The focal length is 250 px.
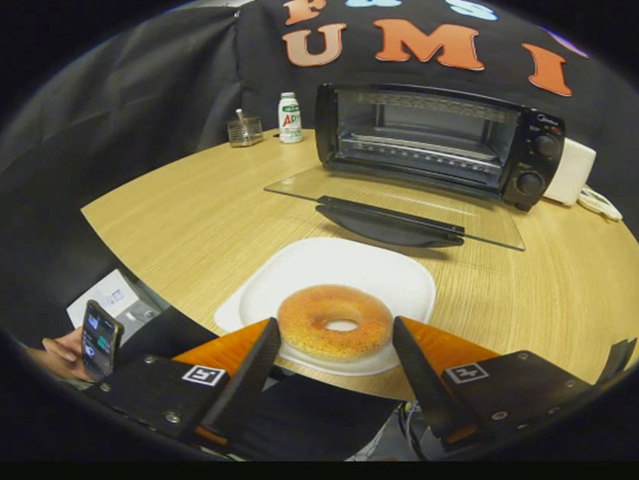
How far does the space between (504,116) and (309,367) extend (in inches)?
15.73

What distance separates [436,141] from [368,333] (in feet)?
1.37

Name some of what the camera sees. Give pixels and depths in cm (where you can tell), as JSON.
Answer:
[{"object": "white box", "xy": [571, 172]}, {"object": "white plate", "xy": [345, 269], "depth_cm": 21.5}, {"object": "little glass jar", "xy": [244, 131]}, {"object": "black toaster oven", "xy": [437, 143]}, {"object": "golden ring-shaped donut", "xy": [335, 331]}, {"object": "phone", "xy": [99, 338]}]

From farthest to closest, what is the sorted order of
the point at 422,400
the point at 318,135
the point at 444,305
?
the point at 318,135
the point at 444,305
the point at 422,400

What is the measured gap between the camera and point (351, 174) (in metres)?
0.41

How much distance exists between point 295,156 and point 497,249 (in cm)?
46.9

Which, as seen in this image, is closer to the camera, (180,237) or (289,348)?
(289,348)

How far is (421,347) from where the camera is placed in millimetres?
99

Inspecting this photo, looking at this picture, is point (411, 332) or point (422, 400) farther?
point (411, 332)

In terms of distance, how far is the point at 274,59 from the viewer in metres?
0.78

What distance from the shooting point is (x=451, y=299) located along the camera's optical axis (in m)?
0.19

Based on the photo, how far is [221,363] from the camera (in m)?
0.09

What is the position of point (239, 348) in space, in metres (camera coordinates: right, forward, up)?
(-0.039, 0.106, -0.060)

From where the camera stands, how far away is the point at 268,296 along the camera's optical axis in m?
0.20

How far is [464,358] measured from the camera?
8.2 cm

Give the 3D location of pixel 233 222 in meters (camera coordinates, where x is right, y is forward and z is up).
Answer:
(-0.112, 0.312, 0.026)

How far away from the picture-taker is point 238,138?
2.207 feet

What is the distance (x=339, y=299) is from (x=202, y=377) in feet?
0.35
